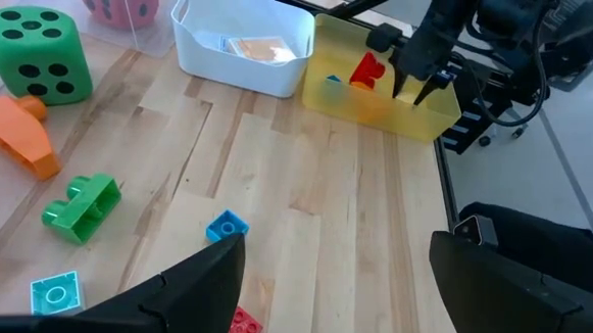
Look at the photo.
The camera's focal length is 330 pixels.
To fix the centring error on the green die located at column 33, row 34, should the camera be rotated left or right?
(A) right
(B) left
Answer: B
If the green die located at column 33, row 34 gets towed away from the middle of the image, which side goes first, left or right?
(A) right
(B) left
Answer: B
